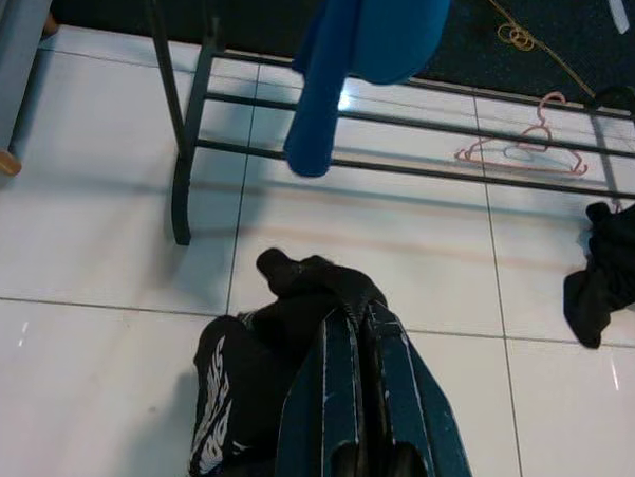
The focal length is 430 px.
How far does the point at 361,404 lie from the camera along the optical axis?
0.238 feet

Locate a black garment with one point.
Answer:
(266, 364)

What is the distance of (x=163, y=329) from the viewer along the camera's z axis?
77.3 cm

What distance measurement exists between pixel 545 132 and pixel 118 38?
41.86 inches

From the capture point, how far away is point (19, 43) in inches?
27.43

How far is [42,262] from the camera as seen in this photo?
2.542ft

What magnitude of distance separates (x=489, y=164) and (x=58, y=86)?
968 mm

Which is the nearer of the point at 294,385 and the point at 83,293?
the point at 294,385

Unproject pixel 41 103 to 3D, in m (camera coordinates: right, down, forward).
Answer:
(-0.554, -0.272, 0.880)

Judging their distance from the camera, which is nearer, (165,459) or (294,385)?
(294,385)

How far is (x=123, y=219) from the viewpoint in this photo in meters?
0.826

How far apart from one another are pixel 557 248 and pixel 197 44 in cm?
97.1

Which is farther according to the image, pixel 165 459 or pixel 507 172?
pixel 507 172

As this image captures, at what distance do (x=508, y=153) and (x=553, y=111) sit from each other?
0.222 meters

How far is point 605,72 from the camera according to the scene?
121.2 cm

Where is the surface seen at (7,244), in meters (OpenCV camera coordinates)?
(-0.547, 0.011, 0.776)

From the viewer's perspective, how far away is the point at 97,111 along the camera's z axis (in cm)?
89.6

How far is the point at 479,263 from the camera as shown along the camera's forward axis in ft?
3.061
